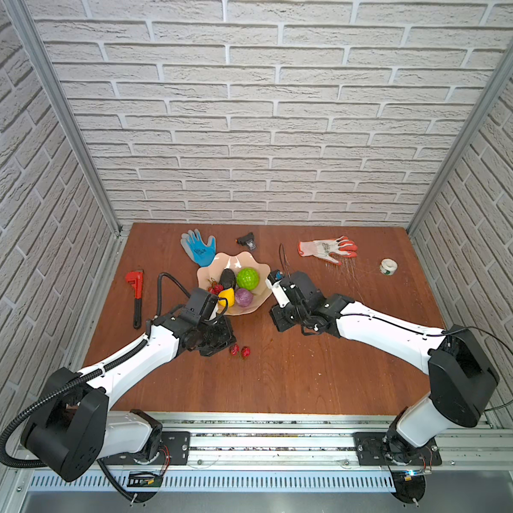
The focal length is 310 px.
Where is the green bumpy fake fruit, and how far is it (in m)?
(248, 278), 0.994 m
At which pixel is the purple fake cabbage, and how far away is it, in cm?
(243, 297), 96.7 cm
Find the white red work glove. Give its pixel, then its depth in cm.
(328, 249), 117.7 cm
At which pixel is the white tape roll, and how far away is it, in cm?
(388, 266), 110.5 cm
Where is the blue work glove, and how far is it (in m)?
(202, 254), 1.144 m
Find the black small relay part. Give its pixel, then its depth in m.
(248, 240), 1.187 m
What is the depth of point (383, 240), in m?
1.237
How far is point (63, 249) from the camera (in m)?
0.921
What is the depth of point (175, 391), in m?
0.845
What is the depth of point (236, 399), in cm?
83.1
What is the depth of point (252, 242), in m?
1.189
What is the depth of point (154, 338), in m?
0.565
